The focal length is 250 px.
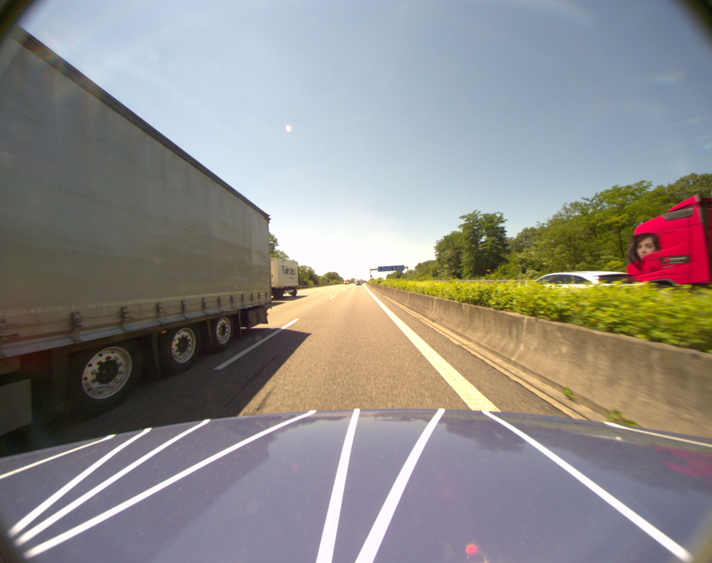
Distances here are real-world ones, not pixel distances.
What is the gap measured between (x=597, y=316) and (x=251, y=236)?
7608 mm

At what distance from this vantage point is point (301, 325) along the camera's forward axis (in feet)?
31.2

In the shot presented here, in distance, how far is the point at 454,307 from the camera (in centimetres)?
733

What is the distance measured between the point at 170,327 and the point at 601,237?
43244mm

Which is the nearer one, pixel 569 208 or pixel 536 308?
pixel 536 308

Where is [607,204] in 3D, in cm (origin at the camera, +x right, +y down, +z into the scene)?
(3005, -961, 3002)

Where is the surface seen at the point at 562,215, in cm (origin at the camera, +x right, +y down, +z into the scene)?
(3021, -1008, 3677)

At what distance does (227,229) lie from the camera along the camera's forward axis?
19.3ft

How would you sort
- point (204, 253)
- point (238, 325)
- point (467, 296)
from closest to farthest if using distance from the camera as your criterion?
1. point (204, 253)
2. point (238, 325)
3. point (467, 296)

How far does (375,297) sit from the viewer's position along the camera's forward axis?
23459mm

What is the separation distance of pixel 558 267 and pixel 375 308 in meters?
37.4

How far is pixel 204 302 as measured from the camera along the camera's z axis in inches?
191

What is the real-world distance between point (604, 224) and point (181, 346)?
41.9m

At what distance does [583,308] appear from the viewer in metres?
3.62

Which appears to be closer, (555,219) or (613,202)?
(613,202)

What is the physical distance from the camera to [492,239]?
50948mm

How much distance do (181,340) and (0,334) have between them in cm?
245

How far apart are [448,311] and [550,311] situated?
367 cm

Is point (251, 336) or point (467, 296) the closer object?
point (467, 296)

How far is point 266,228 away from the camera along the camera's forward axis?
27.3 ft

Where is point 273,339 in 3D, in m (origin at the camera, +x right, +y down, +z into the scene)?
(-2.50, 1.62, 7.42)

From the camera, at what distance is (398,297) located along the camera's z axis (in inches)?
704

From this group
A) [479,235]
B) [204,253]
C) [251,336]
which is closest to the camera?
[204,253]
